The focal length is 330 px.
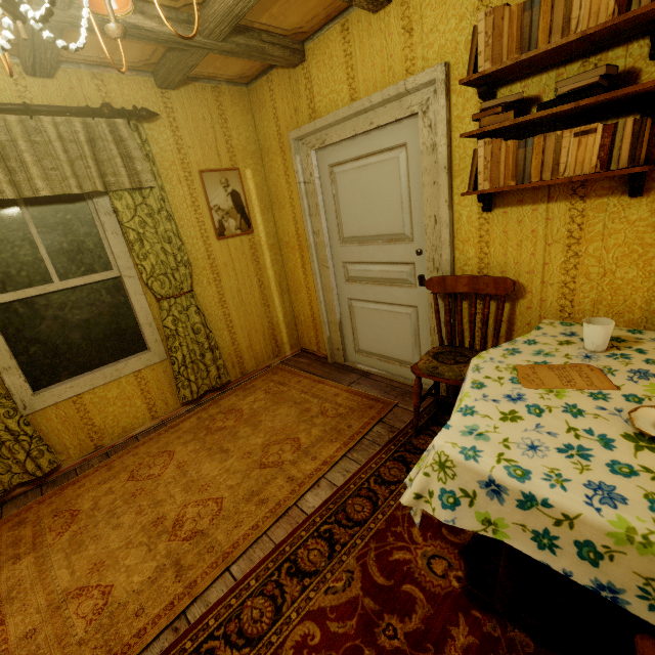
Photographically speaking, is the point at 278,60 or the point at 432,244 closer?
the point at 432,244

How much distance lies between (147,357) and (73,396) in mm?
605

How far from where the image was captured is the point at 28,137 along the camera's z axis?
2137 mm

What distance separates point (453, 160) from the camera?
211cm

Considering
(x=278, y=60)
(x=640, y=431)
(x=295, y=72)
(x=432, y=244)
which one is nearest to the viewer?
(x=640, y=431)

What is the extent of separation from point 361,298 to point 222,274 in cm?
144

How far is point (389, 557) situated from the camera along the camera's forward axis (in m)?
1.64

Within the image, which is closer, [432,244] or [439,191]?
[439,191]

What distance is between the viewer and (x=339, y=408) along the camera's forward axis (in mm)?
2885

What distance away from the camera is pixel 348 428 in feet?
8.59

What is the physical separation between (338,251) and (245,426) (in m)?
1.84

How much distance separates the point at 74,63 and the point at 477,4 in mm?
2694

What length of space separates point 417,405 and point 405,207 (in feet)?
4.91

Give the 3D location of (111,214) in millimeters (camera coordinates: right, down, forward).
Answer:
(-1726, -902, 2611)

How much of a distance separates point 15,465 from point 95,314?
3.97 ft

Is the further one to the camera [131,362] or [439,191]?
[131,362]

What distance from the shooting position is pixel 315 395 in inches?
124

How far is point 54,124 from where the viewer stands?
221 centimetres

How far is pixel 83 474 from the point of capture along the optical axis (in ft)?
8.54

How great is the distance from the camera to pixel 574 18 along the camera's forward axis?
1357mm

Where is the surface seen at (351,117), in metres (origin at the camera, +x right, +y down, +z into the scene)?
(0.18, -1.61, 2.51)

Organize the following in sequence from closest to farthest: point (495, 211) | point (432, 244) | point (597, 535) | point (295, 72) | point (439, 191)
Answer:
point (597, 535) → point (495, 211) → point (439, 191) → point (432, 244) → point (295, 72)

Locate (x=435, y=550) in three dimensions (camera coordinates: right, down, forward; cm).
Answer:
(54, 111, 164)
